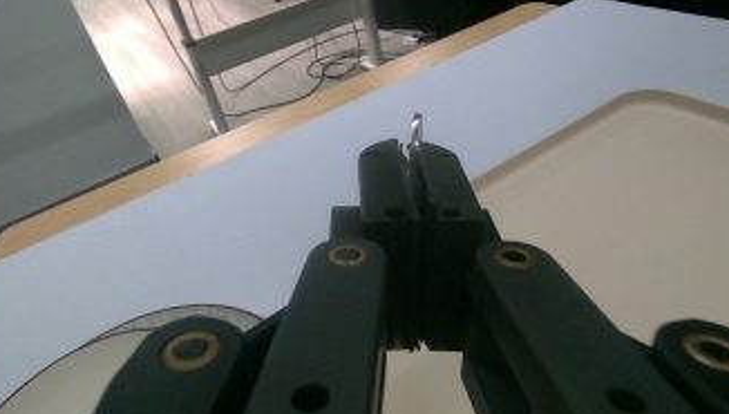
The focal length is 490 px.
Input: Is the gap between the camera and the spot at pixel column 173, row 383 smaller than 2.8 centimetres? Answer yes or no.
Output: No.
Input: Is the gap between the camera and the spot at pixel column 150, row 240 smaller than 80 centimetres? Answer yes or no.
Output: Yes.
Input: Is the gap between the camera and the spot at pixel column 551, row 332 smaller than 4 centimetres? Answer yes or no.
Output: No.
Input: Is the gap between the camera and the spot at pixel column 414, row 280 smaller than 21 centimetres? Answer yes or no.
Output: Yes.
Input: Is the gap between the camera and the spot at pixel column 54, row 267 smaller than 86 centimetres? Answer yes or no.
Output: Yes.
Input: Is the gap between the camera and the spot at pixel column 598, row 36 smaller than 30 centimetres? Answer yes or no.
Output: No.
